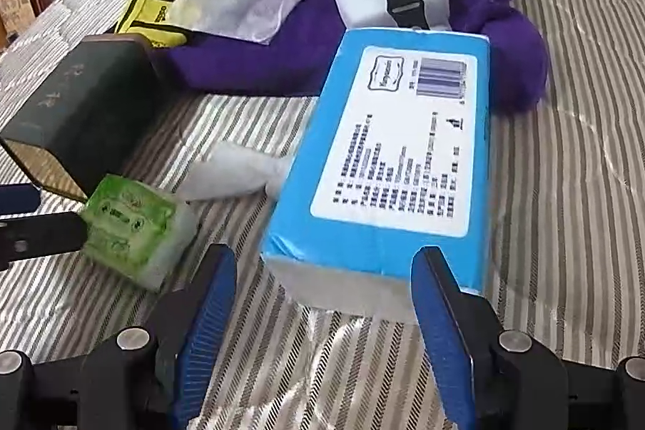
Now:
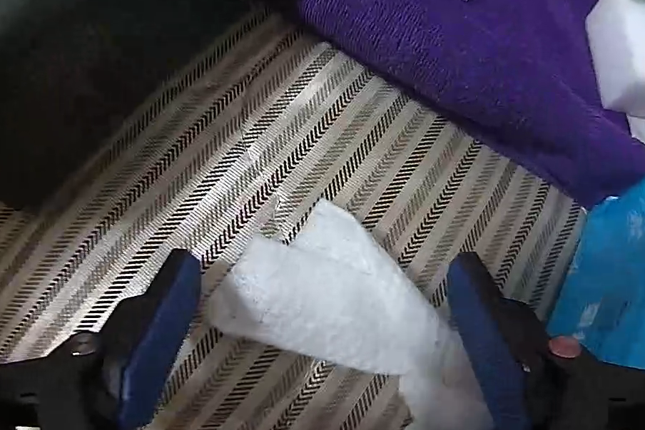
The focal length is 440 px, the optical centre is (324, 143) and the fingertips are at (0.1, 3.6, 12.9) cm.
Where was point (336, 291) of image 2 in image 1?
[232, 166]
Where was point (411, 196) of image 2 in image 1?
[259, 128]
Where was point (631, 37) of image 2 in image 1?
[347, 9]
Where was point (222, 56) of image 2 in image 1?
[165, 119]
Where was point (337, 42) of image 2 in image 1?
[212, 90]
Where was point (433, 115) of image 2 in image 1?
[263, 97]
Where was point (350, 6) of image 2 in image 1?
[212, 73]
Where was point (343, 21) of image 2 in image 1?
[211, 80]
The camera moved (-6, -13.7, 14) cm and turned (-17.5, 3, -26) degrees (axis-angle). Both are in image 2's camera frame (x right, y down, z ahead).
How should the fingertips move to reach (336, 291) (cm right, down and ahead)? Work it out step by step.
In image 1: (232, 166)
Lens distortion: small
Without the rotation = (232, 166) rotated by (17.5, -3, 26) degrees = (234, -18)
Shift in y = -18 − 291 = -309 px
Pixels from centre = -18 − 143 = -161 px
Depth = (focal length × move down − pixels from centre × move ahead) ÷ shift = (440 × (-13.7) − (-161) × 14) ÷ (-309) = (-6028 − (-2254)) ÷ (-309) = -3774 ÷ (-309) = 12.2 cm
Right of the camera ≈ 0.4 cm
Down from the camera ≈ 4.3 cm
Offset = (right, down, depth) − fingertips = (0.4, 4.3, 12.2) − (0.1, 3.6, 12.9) = (0.3, 0.7, -0.7) cm
Would closing now pinch that exact spot? yes
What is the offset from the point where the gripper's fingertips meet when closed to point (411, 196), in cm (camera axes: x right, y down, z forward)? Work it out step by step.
In image 1: (259, 128)
Lens distortion: small
Without the rotation = (259, 128) rotated by (17.5, -3, 26) degrees = (277, -44)
Shift in y = -44 − 196 = -240 px
Pixels from centre = -44 − 143 = -187 px
Depth = (focal length × move down − pixels from centre × move ahead) ÷ shift = (440 × (-13.7) − (-187) × 14) ÷ (-240) = (-6028 − (-2618)) ÷ (-240) = -3410 ÷ (-240) = 14.2 cm
Right of the camera = (x − centre x) × depth ÷ focal length = (411 − 324) × 14.2 ÷ 440 = 2.8 cm
Down from the camera = (y − centre y) × depth ÷ focal length = (196 − 143) × 14.2 ÷ 440 = 1.7 cm
Offset = (right, down, depth) − fingertips = (2.8, 1.7, 14.2) − (0.1, 3.6, 12.9) = (2.7, -1.9, 1.3) cm
Would closing now pinch that exact spot? no
